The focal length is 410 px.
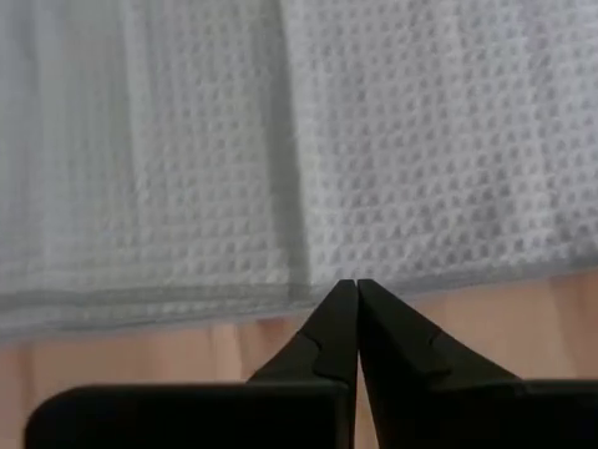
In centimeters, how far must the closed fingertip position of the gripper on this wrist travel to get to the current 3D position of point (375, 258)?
5.9

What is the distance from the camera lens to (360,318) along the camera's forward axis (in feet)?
0.278

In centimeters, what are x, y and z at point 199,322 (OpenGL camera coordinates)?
(-4.1, -4.0, -16.9)

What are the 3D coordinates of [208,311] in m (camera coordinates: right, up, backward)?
(-0.037, -0.036, -0.170)

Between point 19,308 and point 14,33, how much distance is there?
0.127m

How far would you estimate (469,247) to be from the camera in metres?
0.160

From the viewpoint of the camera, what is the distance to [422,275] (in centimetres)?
16.2

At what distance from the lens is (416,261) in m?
0.163

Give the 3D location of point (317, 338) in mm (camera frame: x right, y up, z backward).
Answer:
(3, -20, -71)

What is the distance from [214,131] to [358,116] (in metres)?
0.063

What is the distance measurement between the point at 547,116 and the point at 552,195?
0.034 metres

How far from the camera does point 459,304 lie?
0.159 metres

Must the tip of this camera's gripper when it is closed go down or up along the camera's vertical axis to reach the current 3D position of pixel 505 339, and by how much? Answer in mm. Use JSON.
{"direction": "down", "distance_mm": 26}

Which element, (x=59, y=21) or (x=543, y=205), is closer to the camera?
(x=543, y=205)

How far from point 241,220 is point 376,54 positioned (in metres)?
0.093

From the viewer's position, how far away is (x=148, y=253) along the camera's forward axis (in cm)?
17.5

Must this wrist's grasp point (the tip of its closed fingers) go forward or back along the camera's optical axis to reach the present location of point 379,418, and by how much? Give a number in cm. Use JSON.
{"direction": "back", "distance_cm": 2.8}

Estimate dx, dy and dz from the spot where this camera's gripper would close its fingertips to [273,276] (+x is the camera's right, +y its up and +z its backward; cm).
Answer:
(-2.7, -0.2, -6.1)

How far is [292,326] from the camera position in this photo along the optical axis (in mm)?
165

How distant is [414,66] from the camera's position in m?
0.174

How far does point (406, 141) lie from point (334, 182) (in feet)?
0.116

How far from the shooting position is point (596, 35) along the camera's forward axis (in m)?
0.169
